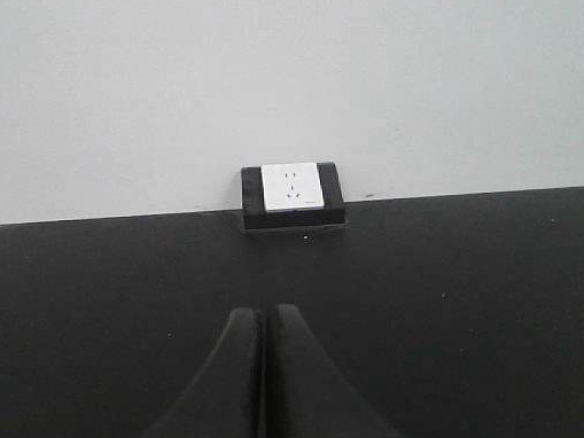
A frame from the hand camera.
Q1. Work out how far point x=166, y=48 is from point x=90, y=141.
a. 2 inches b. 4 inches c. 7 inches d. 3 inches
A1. c. 7 inches

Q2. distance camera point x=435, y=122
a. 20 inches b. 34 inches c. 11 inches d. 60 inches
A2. b. 34 inches

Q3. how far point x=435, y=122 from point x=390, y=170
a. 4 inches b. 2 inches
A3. a. 4 inches

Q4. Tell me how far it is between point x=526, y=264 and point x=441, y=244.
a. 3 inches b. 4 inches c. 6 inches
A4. b. 4 inches

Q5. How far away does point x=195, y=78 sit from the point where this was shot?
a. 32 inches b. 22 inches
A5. a. 32 inches

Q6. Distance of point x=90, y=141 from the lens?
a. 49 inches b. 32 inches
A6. b. 32 inches

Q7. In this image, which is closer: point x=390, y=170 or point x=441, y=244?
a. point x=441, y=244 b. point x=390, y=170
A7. a. point x=441, y=244

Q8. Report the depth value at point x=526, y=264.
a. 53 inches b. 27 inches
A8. b. 27 inches

